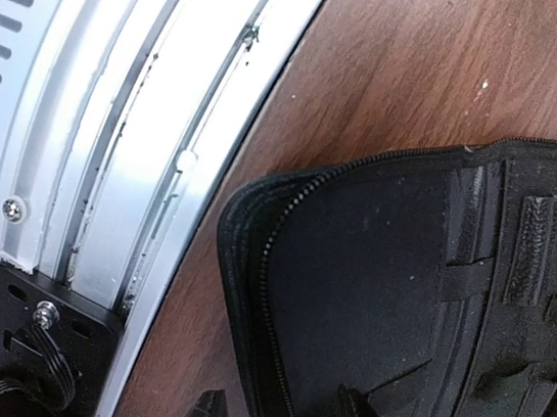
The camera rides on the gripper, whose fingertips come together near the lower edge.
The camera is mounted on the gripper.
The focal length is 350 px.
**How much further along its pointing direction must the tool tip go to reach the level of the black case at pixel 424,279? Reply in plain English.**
The forward distance from the fingertips along the gripper's pointing direction to the black case at pixel 424,279 is 4.8 cm.

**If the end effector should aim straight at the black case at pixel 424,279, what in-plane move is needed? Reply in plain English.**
The lateral and vertical move bringing the gripper in line with the black case at pixel 424,279 is 5.8 cm right and 1.3 cm up.

